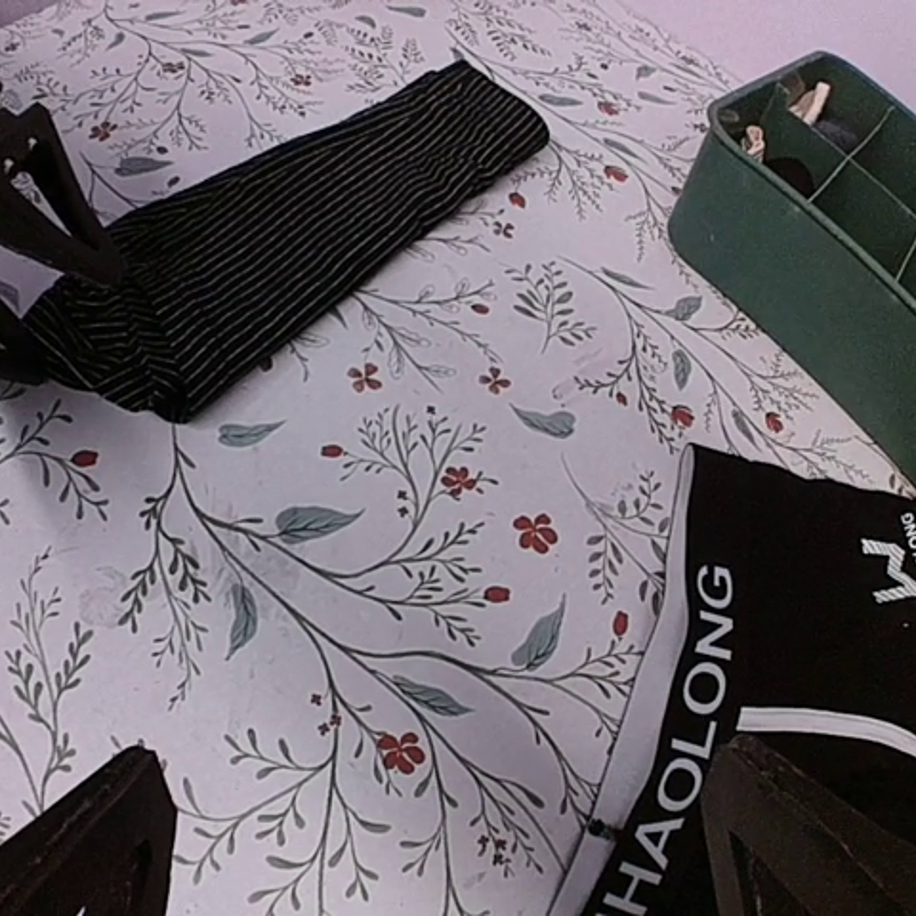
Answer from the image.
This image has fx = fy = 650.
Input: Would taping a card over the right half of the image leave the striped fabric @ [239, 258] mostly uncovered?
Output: yes
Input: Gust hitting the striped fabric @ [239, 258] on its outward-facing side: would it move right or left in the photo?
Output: right
